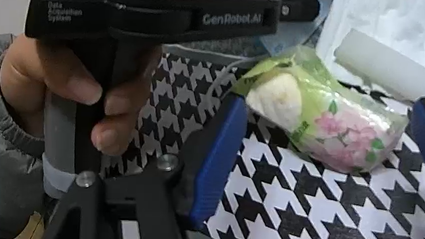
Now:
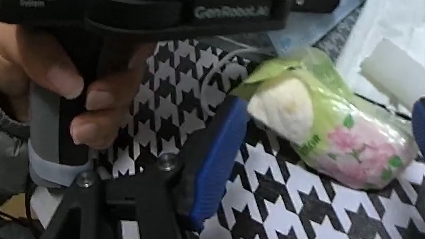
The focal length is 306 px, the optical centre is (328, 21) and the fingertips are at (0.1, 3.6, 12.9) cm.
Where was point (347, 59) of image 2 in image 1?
[322, 51]
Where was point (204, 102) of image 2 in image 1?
[200, 108]
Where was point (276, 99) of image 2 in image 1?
[271, 92]
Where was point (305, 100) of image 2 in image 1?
[295, 92]
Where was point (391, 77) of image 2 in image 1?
[363, 61]
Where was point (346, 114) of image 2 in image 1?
[330, 101]
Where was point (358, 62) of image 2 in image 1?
[332, 51]
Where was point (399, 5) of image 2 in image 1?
out of view
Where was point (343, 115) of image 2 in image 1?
[328, 102]
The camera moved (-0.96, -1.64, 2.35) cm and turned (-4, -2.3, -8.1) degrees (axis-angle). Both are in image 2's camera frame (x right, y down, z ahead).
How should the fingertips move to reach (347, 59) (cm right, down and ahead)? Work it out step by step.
Match in image 1: (322, 51)
Lens distortion: small
With the camera's turn undone = (322, 51) rotated by (4, 2.3, 8.1) degrees = (332, 29)
Shift in y = 29 − 59 = -30 px
Pixels from centre = 29 − 21 = 8 px
Depth = (focal length × move down − pixels from centre × move ahead) / shift = (306 × (-1.64) − 8 × 2.35) / (-30) = (-501.84 − 18.8) / (-30) = -520.64 / (-30) = 17.4 cm
Right of the camera = (x − centre x) × depth / focal length = (347 − 328) × 17.4 / 306 = 1.1 cm
Down from the camera = (y − centre y) × depth / focal length = (59 − 21) × 17.4 / 306 = 2.2 cm
From the fingertips = (right, down, depth) − fingertips = (1.1, 2.2, 17.4) − (0.1, 3.6, 12.9) = (1.0, -1.4, 4.5) cm
Between the fingers? no
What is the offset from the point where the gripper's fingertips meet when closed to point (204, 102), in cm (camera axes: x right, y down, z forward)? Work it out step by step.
Match in image 1: (200, 108)
Lens distortion: significant, but it mostly cancels in the depth
With the camera's turn undone = (200, 108) rotated by (4, 2.3, 8.1) degrees = (207, 67)
Shift in y = 67 − 102 = -35 px
Pixels from centre = 67 − 21 = 46 px
Depth = (focal length × move down − pixels from centre × move ahead) / shift = (306 × (-1.64) − 46 × 2.35) / (-35) = (-501.84 − 108.1) / (-35) = -609.94 / (-35) = 17.4 cm
Right of the camera ≈ -7.7 cm
Down from the camera ≈ 5.0 cm
From the fingertips = (right, down, depth) − fingertips = (-7.7, 5.0, 17.4) − (0.1, 3.6, 12.9) = (-7.8, 1.4, 4.5) cm
Between the fingers? no
